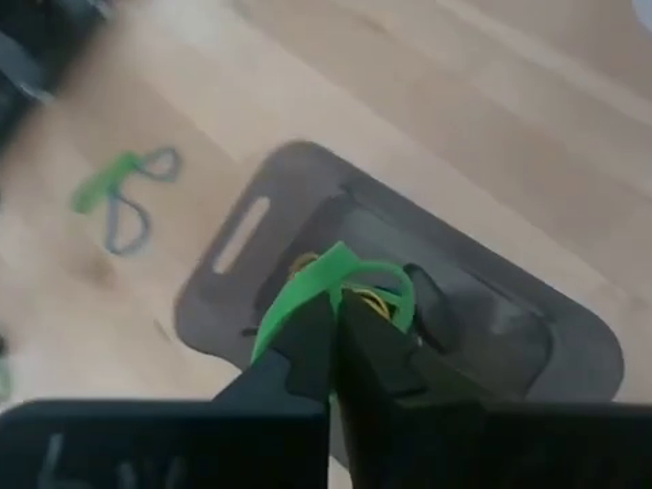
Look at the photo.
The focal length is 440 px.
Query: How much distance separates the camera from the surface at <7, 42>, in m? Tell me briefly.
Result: Looking through the camera, the surface at <7, 42> is about 0.378m away.
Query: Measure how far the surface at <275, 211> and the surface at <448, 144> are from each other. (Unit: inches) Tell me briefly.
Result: The real-world distance between the surface at <275, 211> and the surface at <448, 144> is approximately 4.9in.
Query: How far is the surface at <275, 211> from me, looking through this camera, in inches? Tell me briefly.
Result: In camera coordinates, the surface at <275, 211> has a depth of 11.0in.
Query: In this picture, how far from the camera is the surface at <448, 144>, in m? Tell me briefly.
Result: Looking through the camera, the surface at <448, 144> is about 0.301m away.
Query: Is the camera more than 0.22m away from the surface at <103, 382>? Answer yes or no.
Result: Yes.
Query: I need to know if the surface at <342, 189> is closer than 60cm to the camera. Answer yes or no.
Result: Yes.
